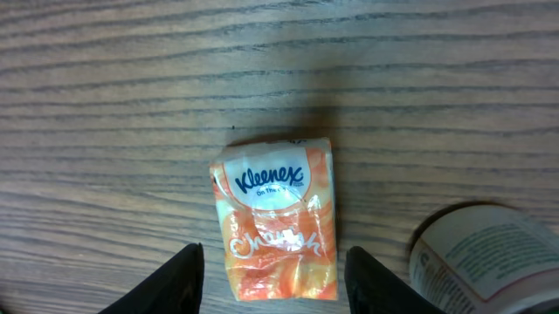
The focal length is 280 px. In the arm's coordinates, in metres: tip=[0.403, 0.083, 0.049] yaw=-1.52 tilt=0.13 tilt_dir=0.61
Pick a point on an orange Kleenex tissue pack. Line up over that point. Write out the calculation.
Orange Kleenex tissue pack: at (272, 177)
Where the gripper would land: (281, 218)
Gap right in the picture ≈ -0.004 m
Gap up in the picture ≈ 0.018 m
Picture right, in the arm's axes = (cos(yaw), sin(yaw)) = (cos(-1.52), sin(-1.52)) = (0.051, -0.999)
Picture up, in the arm's axes = (-sin(yaw), cos(yaw)) = (0.999, 0.051)
Move = gap right × picture right + gap up × picture up = -0.004 × (0.051, -0.999) + 0.018 × (0.999, 0.051) = (0.018, 0.005) m
Goal = tip + move = (0.403, 0.083) + (0.018, 0.005) = (0.421, 0.088) m
Length of the move = √(0.018² + 0.005²) = 0.019 m
Already lined up (within 0.02 m)? 0.019 < 0.02, so yes
